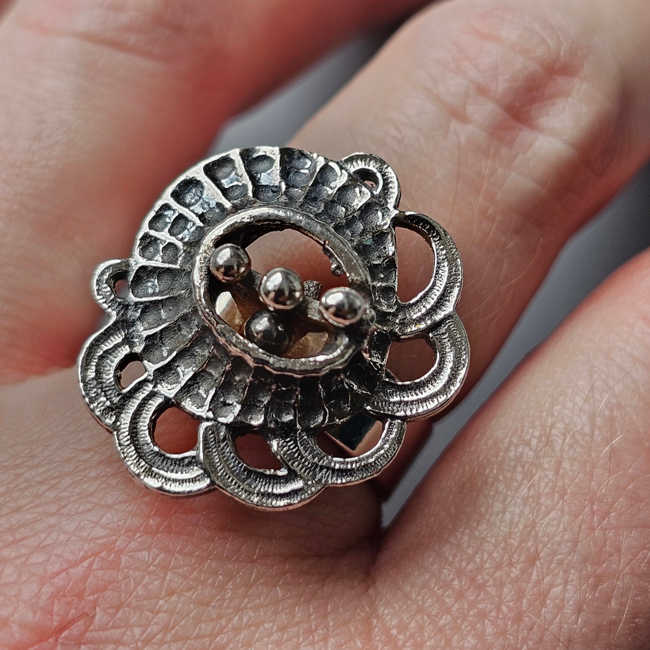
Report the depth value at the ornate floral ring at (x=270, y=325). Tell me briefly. Its depth is about 6.5 cm.
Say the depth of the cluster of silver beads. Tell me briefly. It's about 6.3 cm away.
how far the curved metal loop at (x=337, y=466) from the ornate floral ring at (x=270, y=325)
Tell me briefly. Around 1.0 cm.
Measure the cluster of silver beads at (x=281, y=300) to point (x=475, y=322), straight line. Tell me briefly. That's roughly 2.0 cm.
